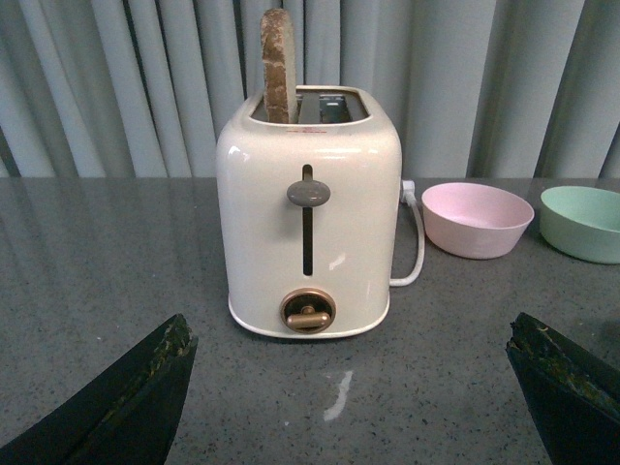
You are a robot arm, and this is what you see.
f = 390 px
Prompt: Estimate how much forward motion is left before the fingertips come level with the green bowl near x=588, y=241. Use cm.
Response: 26.2cm

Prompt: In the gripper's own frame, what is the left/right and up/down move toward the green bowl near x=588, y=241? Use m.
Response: 0.279m to the right, 0.131m down

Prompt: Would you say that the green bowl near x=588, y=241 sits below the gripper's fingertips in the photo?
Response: no

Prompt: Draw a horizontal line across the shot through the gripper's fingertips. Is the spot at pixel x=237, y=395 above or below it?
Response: below

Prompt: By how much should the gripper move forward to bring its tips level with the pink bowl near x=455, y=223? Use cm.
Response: 26.9cm

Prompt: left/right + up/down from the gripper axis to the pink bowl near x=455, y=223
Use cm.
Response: 14.0cm to the right, 11.3cm down

